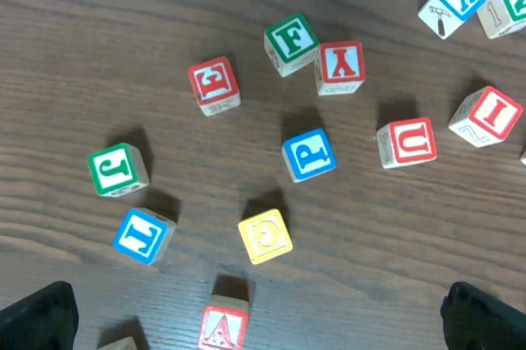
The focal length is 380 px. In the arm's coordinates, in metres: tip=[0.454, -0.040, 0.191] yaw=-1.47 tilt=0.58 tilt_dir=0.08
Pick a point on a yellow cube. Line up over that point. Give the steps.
Yellow cube: at (262, 228)
Spot straight below the gripper: (251, 248)
Gap right in the image ≈ 0.007 m
Gap up in the image ≈ 0.013 m
Image right, in the arm's axes = (cos(yaw), sin(yaw)) = (cos(-1.47), sin(-1.47)) = (0.101, -0.995)
Image up, in the arm's axes = (-sin(yaw), cos(yaw)) = (0.995, 0.101)
Move = gap right · image right + gap up · image up = 0.007 · (0.101, -0.995) + 0.013 · (0.995, 0.101) = (0.014, -0.006) m
New position = tip + move = (0.454, -0.040) + (0.014, -0.006) = (0.468, -0.046) m
Distance to move = √(0.014² + (-0.006)²) = 0.015 m
Already lined up (within 0.02 m)? 0.015 < 0.02, so yes
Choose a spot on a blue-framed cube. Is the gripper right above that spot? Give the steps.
Blue-framed cube: at (307, 149)
Spot straight below the gripper: (251, 248)
Gap right in the image ≈ 0.038 m
Gap up in the image ≈ 0.069 m
Image right, in the arm's axes = (cos(yaw), sin(yaw)) = (cos(-1.47), sin(-1.47)) = (0.101, -0.995)
Image up, in the arm's axes = (-sin(yaw), cos(yaw)) = (0.995, 0.101)
Move = gap right · image right + gap up · image up = 0.038 · (0.101, -0.995) + 0.069 · (0.995, 0.101) = (0.072, -0.031) m
New position = tip + move = (0.454, -0.040) + (0.072, -0.031) = (0.526, -0.071) m
Distance to move = √(0.072² + (-0.031)²) = 0.078 m
Lined up (within 0.02 m)? 0.078 ≥ 0.02, so no
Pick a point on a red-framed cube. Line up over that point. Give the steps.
Red-framed cube: at (210, 74)
Spot straight below the gripper: (251, 248)
Gap right in the image ≈ -0.030 m
Gap up in the image ≈ 0.122 m
Image right, in the arm's axes = (cos(yaw), sin(yaw)) = (cos(-1.47), sin(-1.47)) = (0.101, -0.995)
Image up, in the arm's axes = (-sin(yaw), cos(yaw)) = (0.995, 0.101)
Move = gap right · image right + gap up · image up = -0.030 · (0.101, -0.995) + 0.122 · (0.995, 0.101) = (0.118, 0.042) m
New position = tip + move = (0.454, -0.040) + (0.118, 0.042) = (0.572, 0.002) m
Distance to move = √(0.118² + 0.042²) = 0.125 m
Already lined up (within 0.02 m)? 0.125 ≥ 0.02, so no
